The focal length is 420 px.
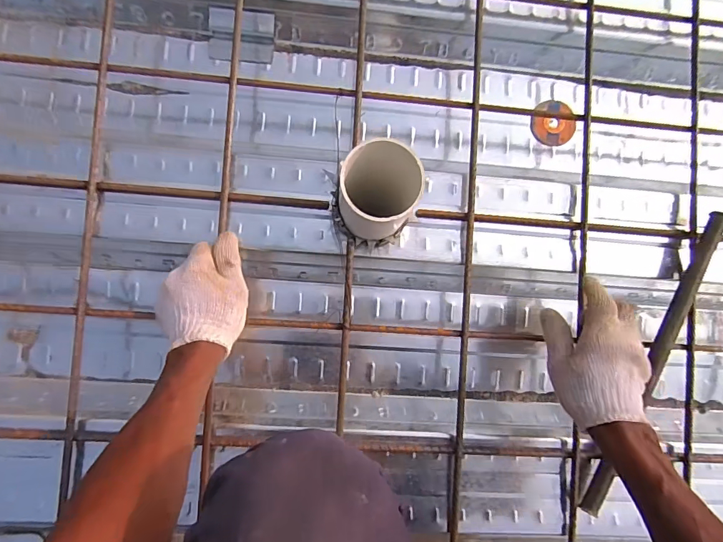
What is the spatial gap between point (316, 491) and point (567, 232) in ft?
1.484

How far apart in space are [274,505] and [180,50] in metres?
0.576

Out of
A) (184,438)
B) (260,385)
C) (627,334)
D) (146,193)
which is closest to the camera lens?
(184,438)

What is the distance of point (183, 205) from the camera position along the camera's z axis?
0.495 metres

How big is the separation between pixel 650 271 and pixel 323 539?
0.553 meters

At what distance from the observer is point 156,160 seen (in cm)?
50.6

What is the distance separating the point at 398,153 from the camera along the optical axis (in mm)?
435

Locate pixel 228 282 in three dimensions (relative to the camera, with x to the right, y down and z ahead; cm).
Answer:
(-14.3, 1.2, 44.9)

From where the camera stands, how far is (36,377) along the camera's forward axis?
0.519 meters

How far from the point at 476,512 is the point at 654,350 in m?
0.296

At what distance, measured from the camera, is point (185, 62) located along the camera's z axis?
0.561m

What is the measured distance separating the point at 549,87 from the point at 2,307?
747mm

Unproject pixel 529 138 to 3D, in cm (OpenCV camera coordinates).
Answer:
(23.8, -18.7, 59.1)

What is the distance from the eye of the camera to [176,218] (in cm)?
49.5

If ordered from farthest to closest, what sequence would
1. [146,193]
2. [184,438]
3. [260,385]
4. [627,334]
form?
[260,385]
[146,193]
[627,334]
[184,438]

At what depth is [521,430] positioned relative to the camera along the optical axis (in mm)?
548

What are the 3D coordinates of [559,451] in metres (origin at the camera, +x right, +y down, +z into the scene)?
(0.243, 0.222, 0.513)

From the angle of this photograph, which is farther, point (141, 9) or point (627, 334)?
point (141, 9)

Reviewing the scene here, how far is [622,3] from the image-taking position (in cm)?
59.7

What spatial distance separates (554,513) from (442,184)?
437 millimetres

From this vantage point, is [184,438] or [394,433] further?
[394,433]

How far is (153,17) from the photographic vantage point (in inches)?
21.50
